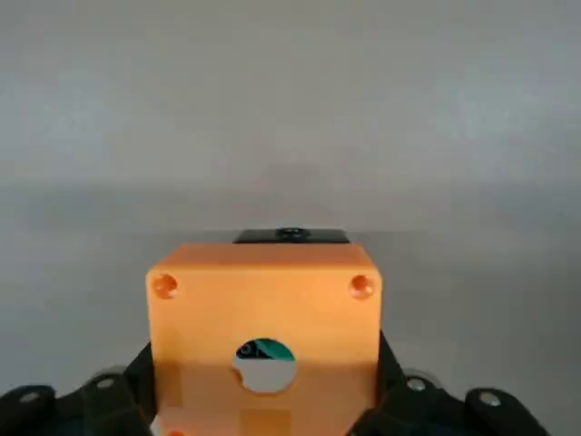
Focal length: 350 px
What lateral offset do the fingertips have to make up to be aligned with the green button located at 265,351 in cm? left by 0.3
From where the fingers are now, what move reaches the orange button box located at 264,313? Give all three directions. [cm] left by 0.0; up by 2.6; back by 3.8
